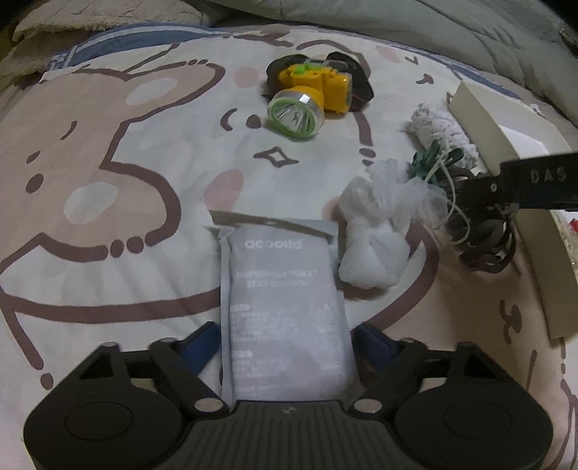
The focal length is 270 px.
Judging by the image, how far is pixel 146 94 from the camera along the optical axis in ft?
0.78

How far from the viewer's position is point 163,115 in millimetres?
226

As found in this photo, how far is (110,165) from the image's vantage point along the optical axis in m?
0.20

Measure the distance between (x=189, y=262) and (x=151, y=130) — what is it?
157 millimetres

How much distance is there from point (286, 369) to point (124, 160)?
0.22 m

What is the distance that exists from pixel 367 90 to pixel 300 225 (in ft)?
0.63

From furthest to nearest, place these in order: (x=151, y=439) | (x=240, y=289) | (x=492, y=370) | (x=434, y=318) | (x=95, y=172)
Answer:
(x=95, y=172) > (x=434, y=318) > (x=240, y=289) > (x=492, y=370) > (x=151, y=439)

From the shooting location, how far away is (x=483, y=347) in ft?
0.51

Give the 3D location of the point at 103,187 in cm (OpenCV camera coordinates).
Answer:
(-15.8, -6.6, 18.5)

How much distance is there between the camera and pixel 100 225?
0.550 ft

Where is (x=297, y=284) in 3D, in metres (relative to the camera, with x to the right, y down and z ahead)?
(0.005, 0.011, 0.146)

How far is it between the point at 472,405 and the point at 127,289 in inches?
7.15

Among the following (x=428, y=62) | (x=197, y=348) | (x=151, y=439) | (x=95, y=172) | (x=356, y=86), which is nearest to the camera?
(x=151, y=439)

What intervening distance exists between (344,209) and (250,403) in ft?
0.43

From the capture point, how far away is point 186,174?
197mm

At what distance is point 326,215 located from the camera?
18.7 centimetres

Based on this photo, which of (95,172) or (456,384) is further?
(95,172)

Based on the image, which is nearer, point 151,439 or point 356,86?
point 151,439

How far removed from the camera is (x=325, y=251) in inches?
6.28

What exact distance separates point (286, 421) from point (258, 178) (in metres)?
0.18

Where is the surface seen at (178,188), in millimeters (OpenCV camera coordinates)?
(-84, -58, 190)

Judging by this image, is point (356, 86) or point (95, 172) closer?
point (95, 172)

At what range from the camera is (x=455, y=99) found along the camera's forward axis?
0.844ft
